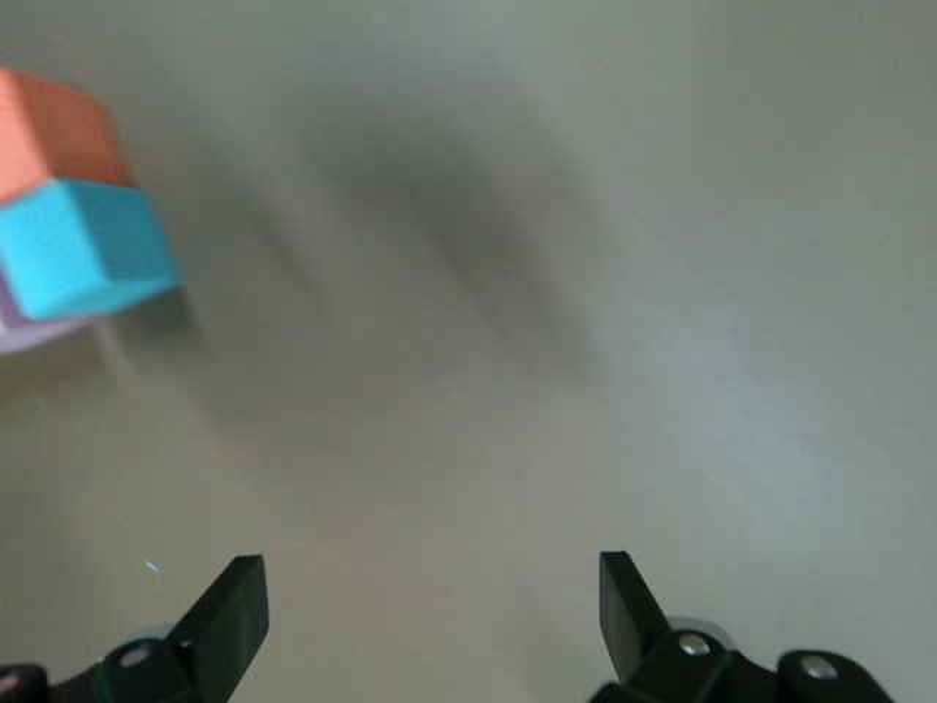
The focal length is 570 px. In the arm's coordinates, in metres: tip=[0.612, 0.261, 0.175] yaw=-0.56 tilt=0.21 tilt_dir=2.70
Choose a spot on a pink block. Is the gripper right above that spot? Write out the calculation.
Pink block: pixel (21, 333)
Where the gripper would land: (513, 411)
Offset right in the picture: about -0.312 m
Offset up in the picture: about 0.048 m
Picture right, in the arm's axes = (cos(yaw), sin(yaw)) = (cos(-0.56), sin(-0.56)) = (0.847, -0.531)
Picture up, in the arm's axes = (-sin(yaw), cos(yaw)) = (0.531, 0.847)
Move = offset right * picture right + offset up * picture up = -0.312 * (0.847, -0.531) + 0.048 * (0.531, 0.847) = (-0.239, 0.206) m
New position = tip + move = (0.612, 0.261) + (-0.239, 0.206) = (0.373, 0.467) m
Distance to move = sqrt((-0.239)^2 + 0.206^2) = 0.316 m
Lined up (within 0.02 m)? 0.316 >= 0.02, so no
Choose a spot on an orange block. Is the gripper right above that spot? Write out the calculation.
Orange block: pixel (56, 135)
Where the gripper would land: (513, 411)
Offset right in the picture: about -0.255 m
Offset up in the picture: about 0.164 m
Picture right, in the arm's axes = (cos(yaw), sin(yaw)) = (cos(-0.56), sin(-0.56)) = (0.847, -0.531)
Picture up, in the arm's axes = (-sin(yaw), cos(yaw)) = (0.531, 0.847)
Move = offset right * picture right + offset up * picture up = -0.255 * (0.847, -0.531) + 0.164 * (0.531, 0.847) = (-0.129, 0.274) m
New position = tip + move = (0.612, 0.261) + (-0.129, 0.274) = (0.483, 0.535) m
Distance to move = sqrt((-0.129)^2 + 0.274^2) = 0.303 m
Lined up (within 0.02 m)? 0.303 >= 0.02, so no
